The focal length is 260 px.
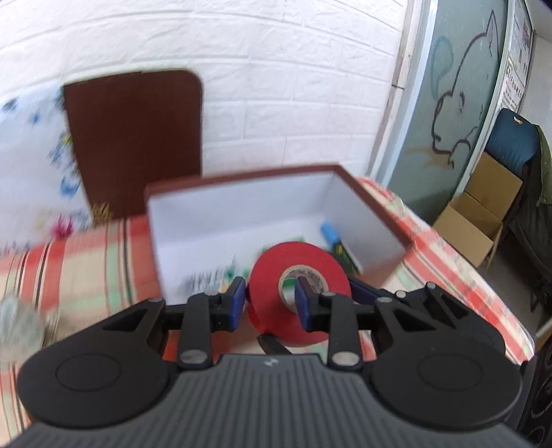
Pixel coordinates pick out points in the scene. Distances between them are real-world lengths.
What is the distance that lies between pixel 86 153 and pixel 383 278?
442 mm

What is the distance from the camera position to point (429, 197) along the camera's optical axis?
102.4cm

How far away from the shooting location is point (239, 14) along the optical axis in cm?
30.0

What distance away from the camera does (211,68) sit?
342mm

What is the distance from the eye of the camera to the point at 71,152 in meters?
0.281

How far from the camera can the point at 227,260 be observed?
352mm

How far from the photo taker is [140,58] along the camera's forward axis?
0.278 meters

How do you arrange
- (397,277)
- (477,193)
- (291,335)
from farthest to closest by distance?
(477,193)
(397,277)
(291,335)

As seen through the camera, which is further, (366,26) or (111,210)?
(366,26)

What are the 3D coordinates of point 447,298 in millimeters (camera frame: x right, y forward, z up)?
(124, 141, -53)

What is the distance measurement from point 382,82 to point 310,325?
626 mm

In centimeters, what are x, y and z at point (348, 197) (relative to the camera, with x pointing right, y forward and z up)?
(12.0, 37.3, 3.6)

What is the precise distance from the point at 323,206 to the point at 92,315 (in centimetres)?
38.8

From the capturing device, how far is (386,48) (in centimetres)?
45.8

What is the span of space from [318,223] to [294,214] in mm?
46

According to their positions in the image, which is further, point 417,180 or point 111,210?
point 417,180

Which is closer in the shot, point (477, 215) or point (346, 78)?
point (346, 78)

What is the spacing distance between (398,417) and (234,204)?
0.328 meters

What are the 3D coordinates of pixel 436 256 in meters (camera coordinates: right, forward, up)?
(0.315, 0.406, -0.065)

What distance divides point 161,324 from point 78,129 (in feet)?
1.119

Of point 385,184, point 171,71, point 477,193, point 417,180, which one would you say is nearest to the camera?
point 171,71

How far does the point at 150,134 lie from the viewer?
339mm

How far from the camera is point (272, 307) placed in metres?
0.143
